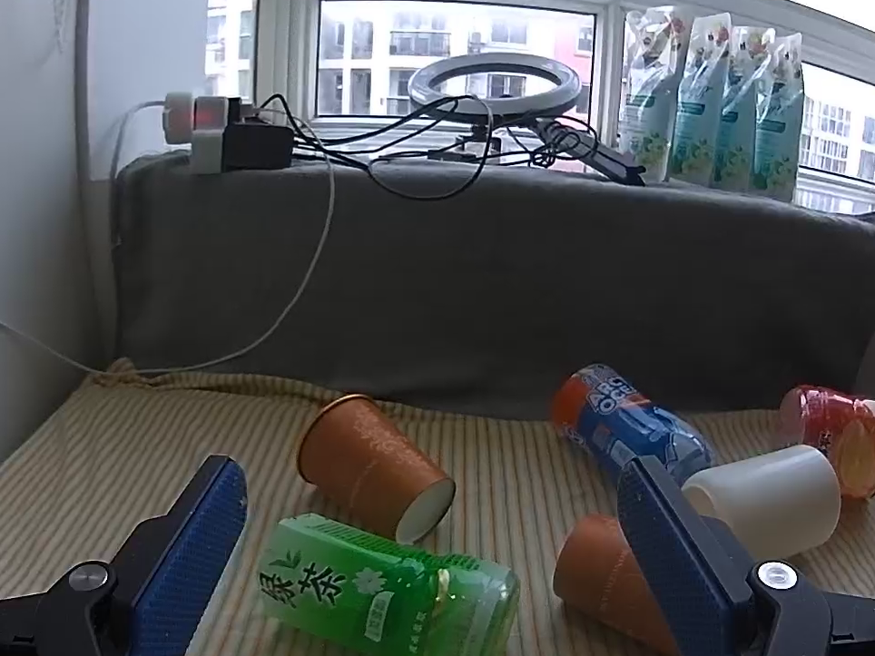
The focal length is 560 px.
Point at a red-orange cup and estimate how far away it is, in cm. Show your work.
Position in the image: (354, 455)
Opposite edges: (315, 417), (431, 530)
Apparent size = sqrt((431 - 315)^2 + (530 - 417)^2) = 162 px
Actual size ≈ 9.8 cm
Depth = focal length * actual size / apparent size = 560 * 9.8 / 162 = 33.9 cm
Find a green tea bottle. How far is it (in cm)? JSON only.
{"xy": [435, 615], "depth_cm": 20.6}
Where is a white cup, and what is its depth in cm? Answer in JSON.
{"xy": [778, 501], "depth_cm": 26.1}
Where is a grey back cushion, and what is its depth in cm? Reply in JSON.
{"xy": [722, 300], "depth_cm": 47.8}
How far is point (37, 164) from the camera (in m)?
0.399
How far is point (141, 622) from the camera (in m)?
0.064
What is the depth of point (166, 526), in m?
0.085
